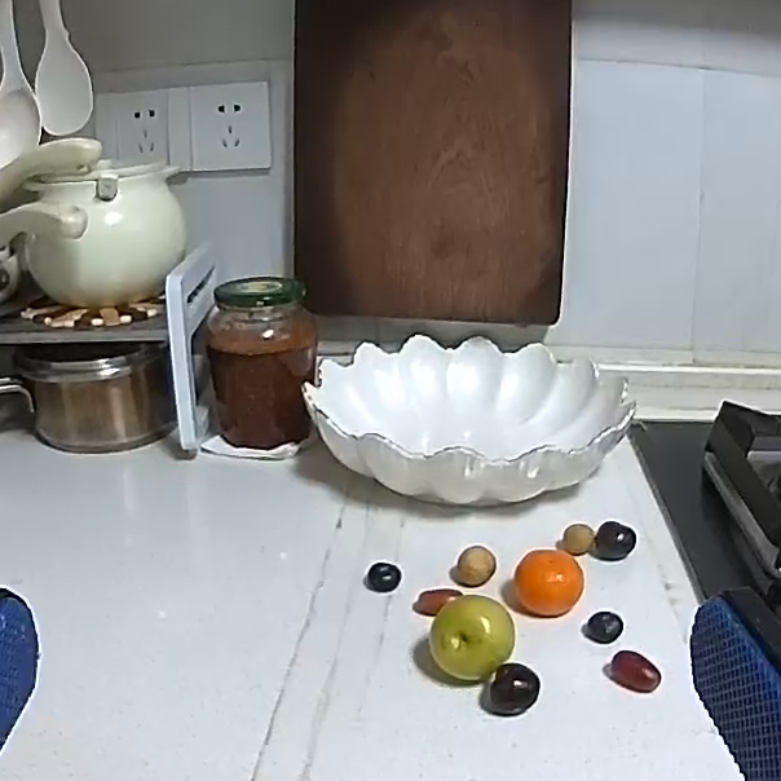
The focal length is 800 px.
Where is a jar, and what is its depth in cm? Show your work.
Location: (260, 331)
Opposite edges: (261, 277), (261, 449)
Span in the image = 449 - 277 = 172 px
Physical span ≈ 15.5 cm
Distance from the camera = focal length * physical span / span in the image = 800 * 15.5 / 172 = 72.1 cm
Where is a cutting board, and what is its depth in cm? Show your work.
Location: (433, 69)
Opposite edges: (294, 123), (568, 127)
Span in the image = sqrt((568 - 294)^2 + (127 - 123)^2) = 274 px
Physical span ≈ 26.5 cm
Distance from the camera = focal length * physical span / span in the image = 800 * 26.5 / 274 = 77.4 cm
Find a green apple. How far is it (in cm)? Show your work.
Location: (470, 634)
Opposite edges: (437, 666), (504, 607)
Span in the image = sqrt((504 - 437)^2 + (666 - 607)^2) = 89 px
Physical span ≈ 4.9 cm
Distance from the camera = focal length * physical span / span in the image = 800 * 4.9 / 89 = 44.0 cm
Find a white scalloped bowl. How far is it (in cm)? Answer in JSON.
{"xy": [448, 424], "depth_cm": 75.6}
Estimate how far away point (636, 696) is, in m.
0.399
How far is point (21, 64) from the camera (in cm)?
70.2
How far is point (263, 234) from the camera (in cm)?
82.1
